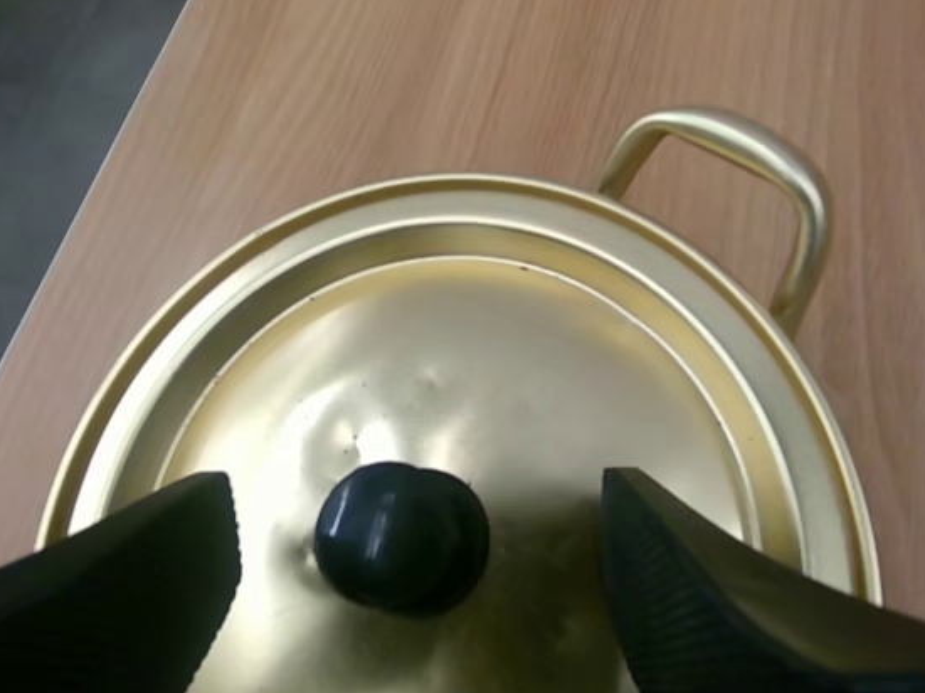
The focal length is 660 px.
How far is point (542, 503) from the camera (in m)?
0.131
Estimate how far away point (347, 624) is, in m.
0.127
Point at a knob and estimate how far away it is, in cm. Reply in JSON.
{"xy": [402, 535], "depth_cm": 10.6}
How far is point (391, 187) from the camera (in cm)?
16.1
